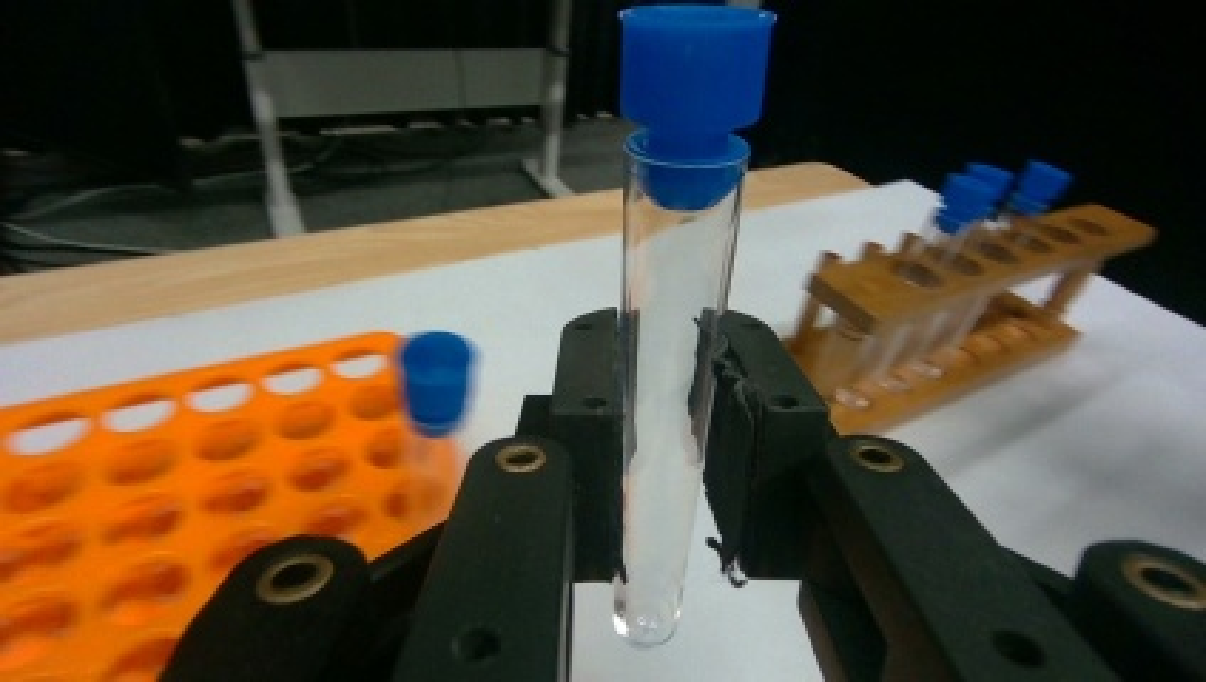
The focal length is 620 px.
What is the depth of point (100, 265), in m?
0.360
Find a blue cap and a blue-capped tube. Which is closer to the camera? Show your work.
Blue cap: pixel (436, 353), depth ≈ 12.8 cm
Blue-capped tube: pixel (692, 58), depth ≈ 5.4 cm
Depths: 5.4 < 12.8
Closer to the camera: blue-capped tube
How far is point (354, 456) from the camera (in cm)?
19.3
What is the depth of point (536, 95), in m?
1.803
